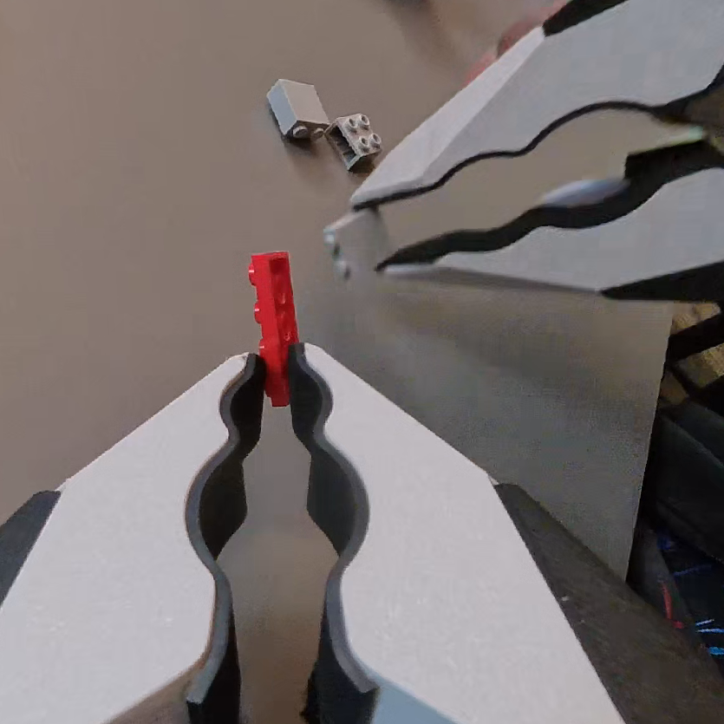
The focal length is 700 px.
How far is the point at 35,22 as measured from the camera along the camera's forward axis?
7.60 inches

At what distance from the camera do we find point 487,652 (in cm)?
7.2

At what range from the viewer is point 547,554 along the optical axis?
0.086 metres

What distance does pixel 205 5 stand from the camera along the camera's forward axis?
0.248 meters

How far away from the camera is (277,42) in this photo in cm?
26.8

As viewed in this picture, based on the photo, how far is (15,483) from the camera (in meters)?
0.135

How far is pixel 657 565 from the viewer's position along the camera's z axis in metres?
0.296

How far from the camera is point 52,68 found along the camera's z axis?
0.623 ft
